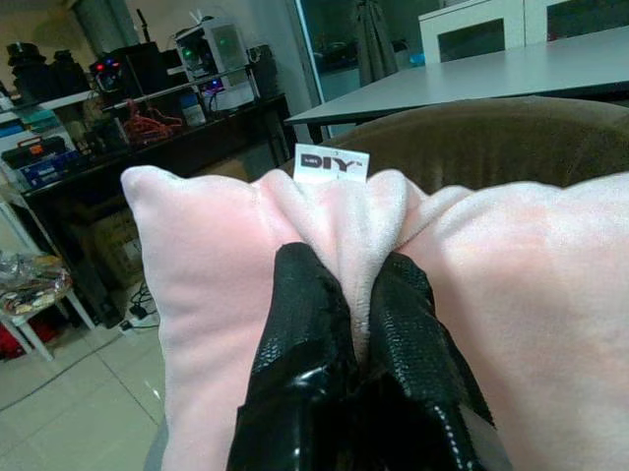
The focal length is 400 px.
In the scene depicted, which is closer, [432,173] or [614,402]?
[614,402]

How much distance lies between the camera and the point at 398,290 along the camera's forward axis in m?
0.07

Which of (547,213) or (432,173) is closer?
(547,213)

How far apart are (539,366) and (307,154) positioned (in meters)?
0.09

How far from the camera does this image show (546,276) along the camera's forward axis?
101 millimetres

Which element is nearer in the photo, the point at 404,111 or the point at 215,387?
the point at 215,387

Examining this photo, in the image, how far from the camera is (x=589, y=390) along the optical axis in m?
0.09

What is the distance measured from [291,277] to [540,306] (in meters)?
0.07

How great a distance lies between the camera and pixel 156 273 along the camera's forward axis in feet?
0.43

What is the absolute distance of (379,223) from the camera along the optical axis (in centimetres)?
9.4

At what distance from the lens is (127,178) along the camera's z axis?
0.481ft

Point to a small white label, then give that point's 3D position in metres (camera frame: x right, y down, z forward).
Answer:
(331, 164), at (0.006, -0.024, 0.134)

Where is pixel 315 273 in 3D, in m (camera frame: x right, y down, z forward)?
(0.000, 0.007, 0.074)

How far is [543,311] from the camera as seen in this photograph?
9.9cm

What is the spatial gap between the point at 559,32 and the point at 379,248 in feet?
4.72

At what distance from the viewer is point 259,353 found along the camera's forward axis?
6.5 cm

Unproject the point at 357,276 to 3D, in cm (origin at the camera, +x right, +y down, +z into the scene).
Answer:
(0.8, 0.8, 7.8)
